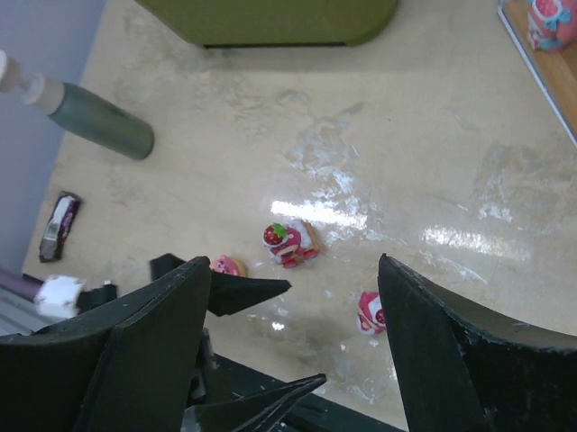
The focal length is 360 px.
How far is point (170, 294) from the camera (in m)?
0.10
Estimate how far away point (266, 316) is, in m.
0.42
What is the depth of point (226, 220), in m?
0.47
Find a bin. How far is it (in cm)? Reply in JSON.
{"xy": [270, 22], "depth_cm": 42.5}
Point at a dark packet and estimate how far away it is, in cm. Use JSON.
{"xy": [59, 226], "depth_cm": 59.0}
